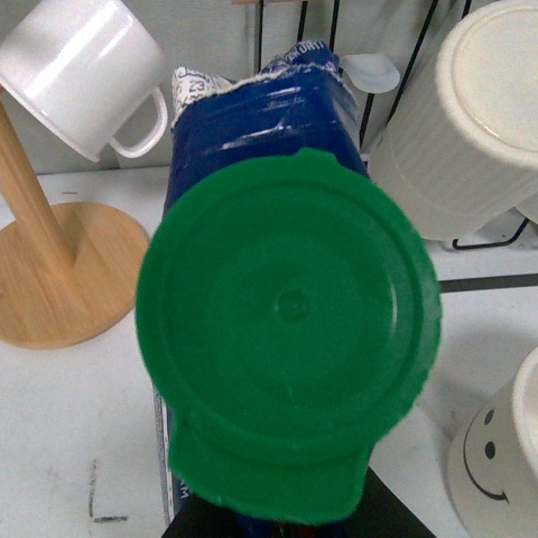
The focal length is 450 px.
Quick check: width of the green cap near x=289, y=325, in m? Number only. 0.037
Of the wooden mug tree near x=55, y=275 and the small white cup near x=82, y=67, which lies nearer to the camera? small white cup
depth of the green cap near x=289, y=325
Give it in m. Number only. 0.057
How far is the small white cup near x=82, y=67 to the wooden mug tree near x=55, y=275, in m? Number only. 0.145
